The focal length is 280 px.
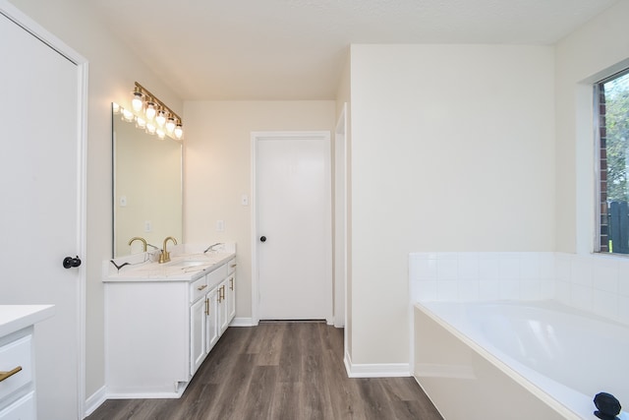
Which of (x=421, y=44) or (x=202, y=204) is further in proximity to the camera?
(x=202, y=204)

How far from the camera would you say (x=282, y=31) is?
194cm

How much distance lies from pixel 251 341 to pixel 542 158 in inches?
114

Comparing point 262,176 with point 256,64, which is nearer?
point 256,64

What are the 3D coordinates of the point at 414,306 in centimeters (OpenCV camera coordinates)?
(74, 71, 207)

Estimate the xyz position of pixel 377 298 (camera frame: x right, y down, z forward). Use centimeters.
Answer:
(47, 66, 210)

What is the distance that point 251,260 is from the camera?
308 cm

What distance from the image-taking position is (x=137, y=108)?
2121mm

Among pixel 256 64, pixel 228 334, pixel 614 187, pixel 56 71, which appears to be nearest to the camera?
pixel 56 71

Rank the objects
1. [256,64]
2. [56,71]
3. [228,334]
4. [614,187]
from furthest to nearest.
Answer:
[228,334] > [256,64] > [614,187] > [56,71]

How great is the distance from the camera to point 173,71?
2.47 metres

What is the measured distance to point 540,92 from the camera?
2.12 m

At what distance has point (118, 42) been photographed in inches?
78.9

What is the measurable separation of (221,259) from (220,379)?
979mm

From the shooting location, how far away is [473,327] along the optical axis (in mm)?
1687

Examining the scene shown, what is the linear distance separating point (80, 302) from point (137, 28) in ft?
5.88

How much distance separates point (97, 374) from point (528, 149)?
11.0 ft

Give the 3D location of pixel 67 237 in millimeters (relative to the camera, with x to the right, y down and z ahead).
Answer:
(-1367, 152, 1556)

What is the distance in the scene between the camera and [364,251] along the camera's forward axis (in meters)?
2.09

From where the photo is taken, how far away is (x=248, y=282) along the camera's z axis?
3090 mm

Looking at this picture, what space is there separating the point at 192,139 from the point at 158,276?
175 centimetres

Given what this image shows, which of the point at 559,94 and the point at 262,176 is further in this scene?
the point at 262,176

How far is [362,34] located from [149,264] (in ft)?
7.82
